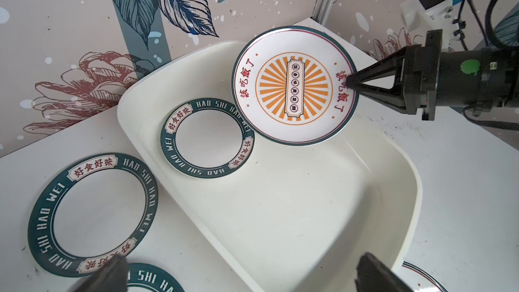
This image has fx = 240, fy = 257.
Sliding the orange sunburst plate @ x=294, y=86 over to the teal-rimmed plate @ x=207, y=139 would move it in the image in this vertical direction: down.
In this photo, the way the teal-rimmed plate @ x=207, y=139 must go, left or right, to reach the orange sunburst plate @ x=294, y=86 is right.
